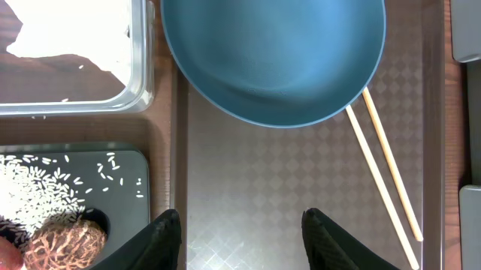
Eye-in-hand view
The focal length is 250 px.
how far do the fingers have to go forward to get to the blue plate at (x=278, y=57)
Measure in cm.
roughly 19.8 centimetres

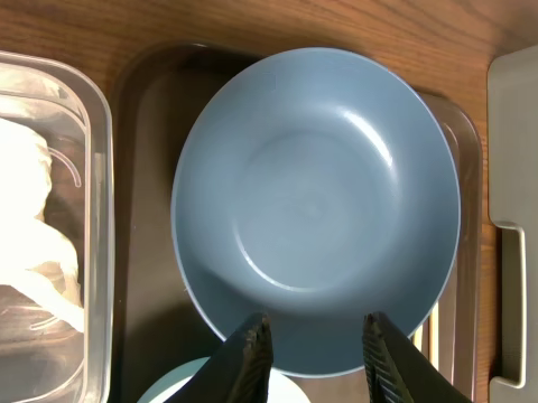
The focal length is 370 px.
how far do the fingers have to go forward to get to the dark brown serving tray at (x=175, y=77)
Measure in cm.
roughly 16.8 centimetres

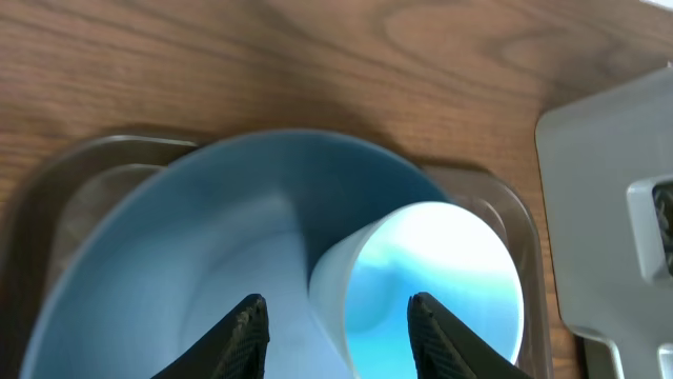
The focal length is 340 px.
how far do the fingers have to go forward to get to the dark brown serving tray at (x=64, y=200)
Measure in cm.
roughly 7.3 centimetres

